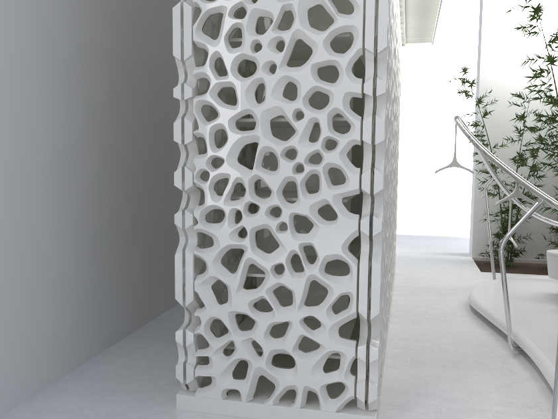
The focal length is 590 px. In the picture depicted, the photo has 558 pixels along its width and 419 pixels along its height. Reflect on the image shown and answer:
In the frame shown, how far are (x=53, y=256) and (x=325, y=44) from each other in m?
2.36

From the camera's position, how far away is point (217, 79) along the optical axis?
11.5 feet

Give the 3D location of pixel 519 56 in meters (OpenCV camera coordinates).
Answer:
(3.73, -2.37, 9.37)

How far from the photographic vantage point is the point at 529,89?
345 inches

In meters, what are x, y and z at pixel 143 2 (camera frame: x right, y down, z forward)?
(-1.25, -1.90, 5.41)

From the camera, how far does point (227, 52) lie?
3.48 m

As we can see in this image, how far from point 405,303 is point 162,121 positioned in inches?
130

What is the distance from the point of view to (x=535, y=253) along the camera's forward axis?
31.4 ft

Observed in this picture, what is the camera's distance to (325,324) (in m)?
3.49

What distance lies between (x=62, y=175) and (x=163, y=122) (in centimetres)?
188

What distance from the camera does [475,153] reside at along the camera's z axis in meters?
9.19

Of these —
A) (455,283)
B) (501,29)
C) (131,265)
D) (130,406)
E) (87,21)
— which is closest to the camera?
(130,406)

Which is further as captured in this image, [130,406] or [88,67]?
[88,67]

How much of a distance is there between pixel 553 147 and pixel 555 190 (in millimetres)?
1027

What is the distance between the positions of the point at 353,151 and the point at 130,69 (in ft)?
6.89

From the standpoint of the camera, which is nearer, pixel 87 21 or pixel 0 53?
pixel 0 53

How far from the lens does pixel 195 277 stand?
3693 mm

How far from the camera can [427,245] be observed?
36.0 feet

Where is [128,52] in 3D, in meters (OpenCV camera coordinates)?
(-1.32, -1.37, 5.15)

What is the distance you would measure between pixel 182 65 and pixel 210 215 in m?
1.01

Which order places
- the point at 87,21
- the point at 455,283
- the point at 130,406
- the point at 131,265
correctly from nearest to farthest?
the point at 130,406
the point at 87,21
the point at 131,265
the point at 455,283

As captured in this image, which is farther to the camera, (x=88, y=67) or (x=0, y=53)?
(x=88, y=67)

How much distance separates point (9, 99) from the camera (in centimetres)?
361
